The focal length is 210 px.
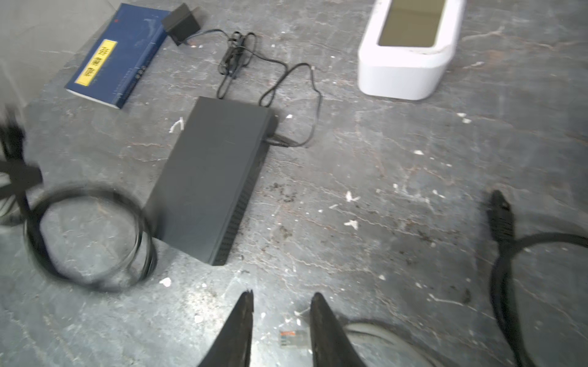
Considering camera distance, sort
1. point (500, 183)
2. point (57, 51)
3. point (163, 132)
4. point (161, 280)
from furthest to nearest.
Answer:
point (57, 51), point (163, 132), point (161, 280), point (500, 183)

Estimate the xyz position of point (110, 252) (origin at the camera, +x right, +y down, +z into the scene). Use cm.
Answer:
(-20.4, 7.6, 24.5)

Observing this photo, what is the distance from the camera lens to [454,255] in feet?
0.537

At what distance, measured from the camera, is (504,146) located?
17.9 centimetres

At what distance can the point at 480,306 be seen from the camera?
15.0 centimetres

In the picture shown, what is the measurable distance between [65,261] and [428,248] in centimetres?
40.3

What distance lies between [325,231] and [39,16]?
67.8 centimetres

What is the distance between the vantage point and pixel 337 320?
0.072 metres

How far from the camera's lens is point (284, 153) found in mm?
230

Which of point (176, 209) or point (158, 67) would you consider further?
point (158, 67)

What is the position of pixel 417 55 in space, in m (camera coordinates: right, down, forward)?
(0.115, -0.102, 0.173)

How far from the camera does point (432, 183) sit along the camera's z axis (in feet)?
0.601

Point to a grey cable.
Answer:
(375,333)

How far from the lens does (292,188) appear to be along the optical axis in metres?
0.214

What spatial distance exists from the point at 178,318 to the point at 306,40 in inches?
13.29

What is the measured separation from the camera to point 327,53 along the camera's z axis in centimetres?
25.8

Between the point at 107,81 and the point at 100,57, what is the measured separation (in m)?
0.065

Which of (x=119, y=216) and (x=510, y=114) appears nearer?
(x=510, y=114)
